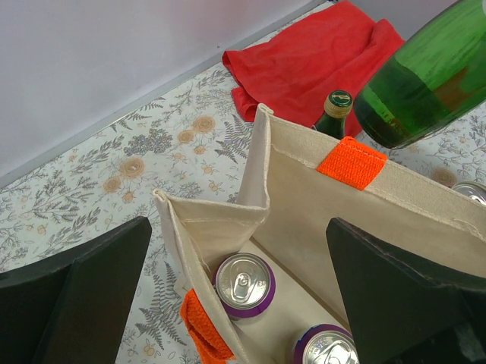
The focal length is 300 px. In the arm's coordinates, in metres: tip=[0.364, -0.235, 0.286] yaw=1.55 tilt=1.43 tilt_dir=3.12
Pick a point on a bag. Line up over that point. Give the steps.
Bag: pixel (304, 189)
Where the gripper would land: (239, 291)
Error right in the image ≈ 0.056 m
Error up in the image ≈ 0.069 m
Image right, in the arm's axes = (cos(yaw), sin(yaw)) = (cos(1.55), sin(1.55)) = (0.021, 1.000)
Image up, in the arm's axes = (-sin(yaw), cos(yaw)) = (-1.000, 0.021)
Move = error right * image right + error up * image up = 0.056 * (0.021, 1.000) + 0.069 * (-1.000, 0.021) = (-0.068, 0.057) m
New position = tip + move = (0.364, -0.235) + (-0.068, 0.057) = (0.296, -0.178) m
Length of the move = sqrt((-0.068)^2 + 0.057^2) = 0.089 m
Lined up before the move (within 0.02 m)? 0.089 >= 0.02, so no
